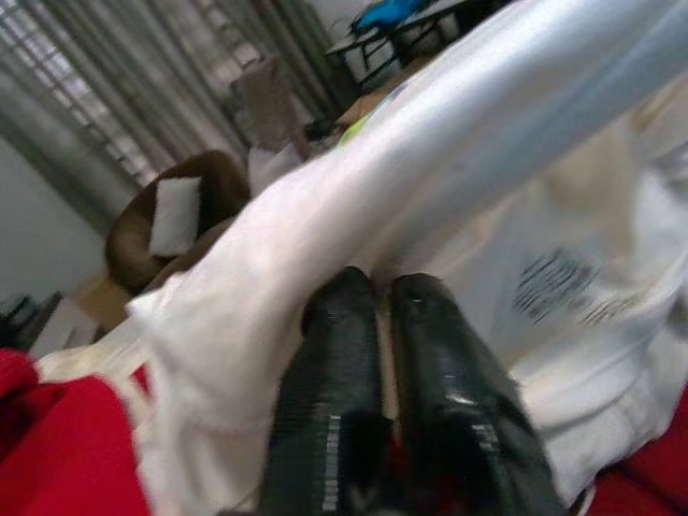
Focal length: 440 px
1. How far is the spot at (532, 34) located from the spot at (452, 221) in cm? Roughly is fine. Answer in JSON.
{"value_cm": 4}
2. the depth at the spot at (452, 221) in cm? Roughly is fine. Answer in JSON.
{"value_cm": 9}
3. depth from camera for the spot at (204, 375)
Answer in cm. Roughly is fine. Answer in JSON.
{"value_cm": 11}
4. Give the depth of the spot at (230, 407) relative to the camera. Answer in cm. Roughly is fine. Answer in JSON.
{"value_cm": 11}
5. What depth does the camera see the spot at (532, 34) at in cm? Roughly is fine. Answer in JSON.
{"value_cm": 7}
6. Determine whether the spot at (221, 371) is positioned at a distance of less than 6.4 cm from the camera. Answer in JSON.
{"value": false}
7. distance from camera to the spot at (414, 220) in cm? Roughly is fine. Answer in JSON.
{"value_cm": 9}
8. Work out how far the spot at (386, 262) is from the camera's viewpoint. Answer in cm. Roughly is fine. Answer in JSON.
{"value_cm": 9}
